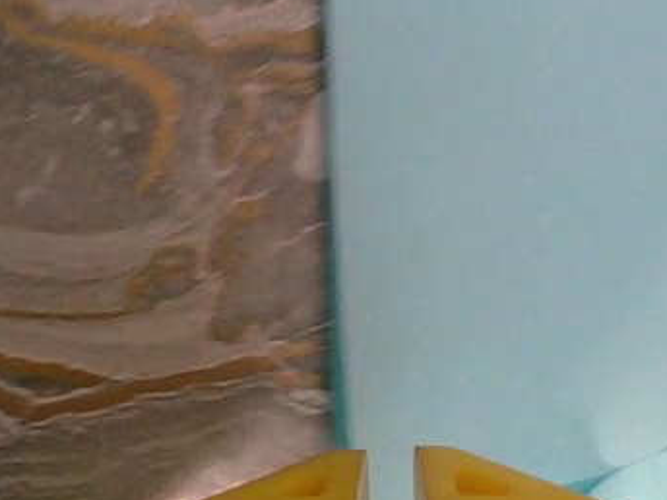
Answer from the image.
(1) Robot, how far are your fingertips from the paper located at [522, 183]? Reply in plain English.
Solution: I'd put it at 57 mm.
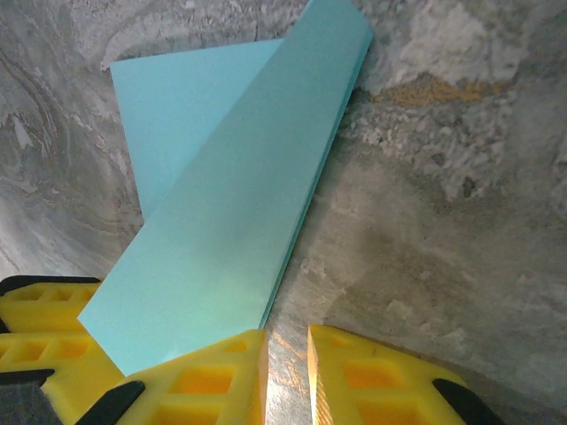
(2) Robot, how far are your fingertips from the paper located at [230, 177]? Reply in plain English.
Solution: I'd put it at 47 mm.
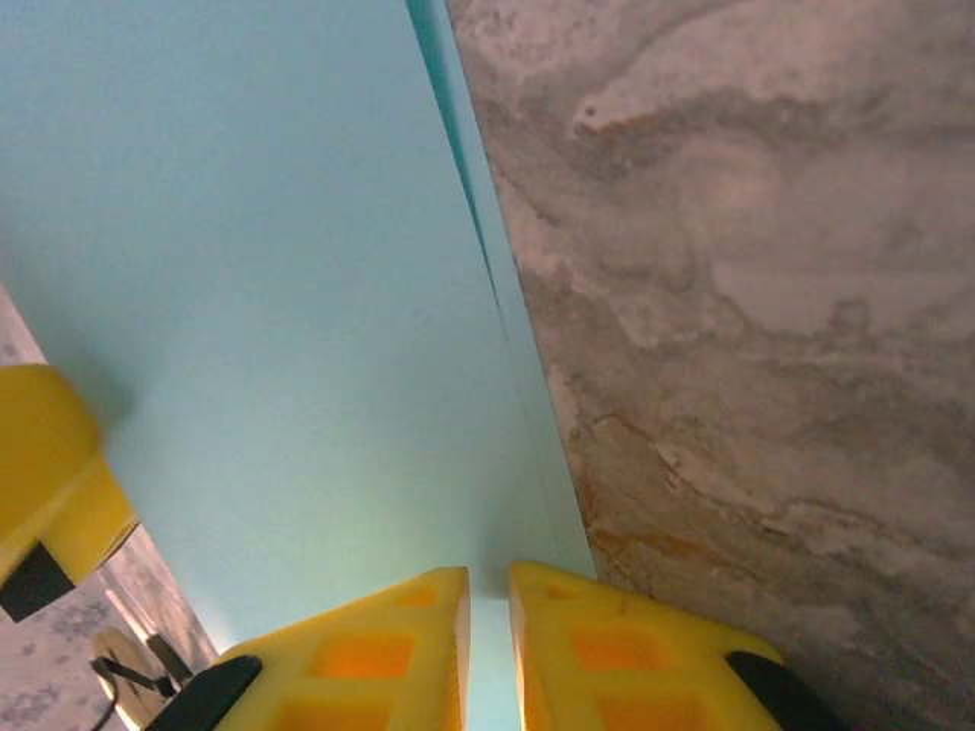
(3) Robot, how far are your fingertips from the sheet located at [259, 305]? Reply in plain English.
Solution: I'd put it at 61 mm.
